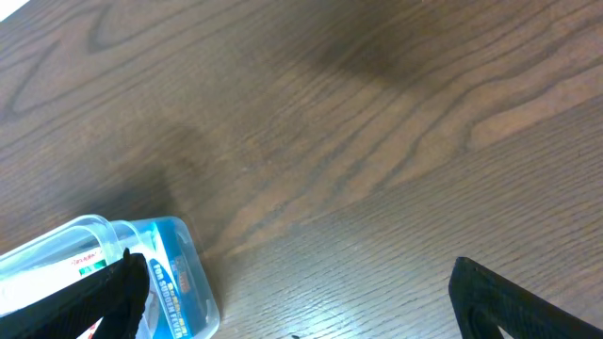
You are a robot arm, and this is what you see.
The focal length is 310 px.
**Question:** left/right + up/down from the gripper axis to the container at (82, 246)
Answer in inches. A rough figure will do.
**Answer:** left 6 inches; down 3 inches

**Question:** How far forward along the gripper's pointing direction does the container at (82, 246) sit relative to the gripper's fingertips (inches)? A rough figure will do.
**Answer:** 4 inches

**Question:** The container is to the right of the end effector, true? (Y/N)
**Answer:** N

